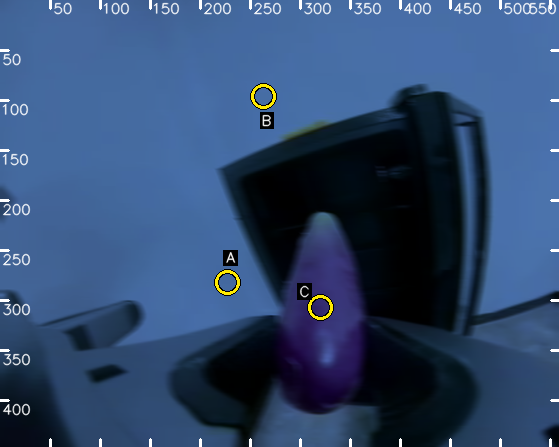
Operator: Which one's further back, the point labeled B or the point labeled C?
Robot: point labeled B
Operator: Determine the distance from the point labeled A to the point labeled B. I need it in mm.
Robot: 834
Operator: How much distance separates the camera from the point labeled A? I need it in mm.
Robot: 932
